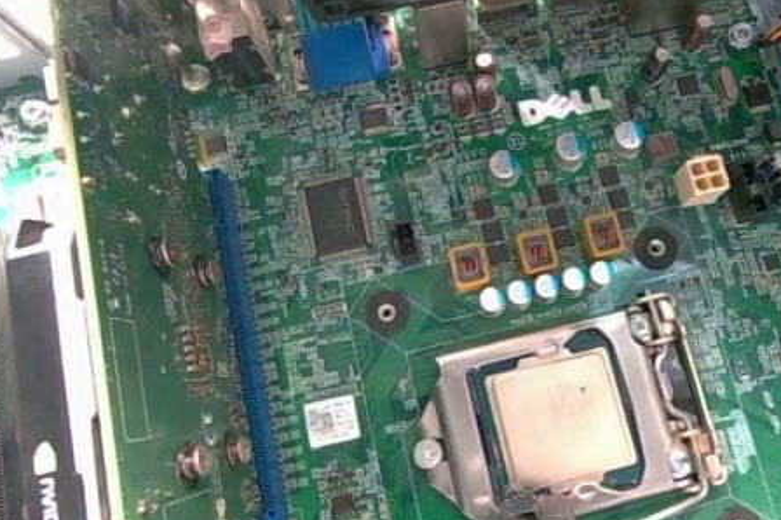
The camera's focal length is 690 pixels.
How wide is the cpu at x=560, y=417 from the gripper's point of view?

I'd say 3.2 cm.

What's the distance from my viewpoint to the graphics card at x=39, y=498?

Estimated at 10.6 cm.

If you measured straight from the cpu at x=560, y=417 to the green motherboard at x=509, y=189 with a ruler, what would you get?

My estimate is 6.3 cm.

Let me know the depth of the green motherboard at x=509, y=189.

Roughly 19.2 cm.

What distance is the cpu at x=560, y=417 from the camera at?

Maybe 17.2 cm.

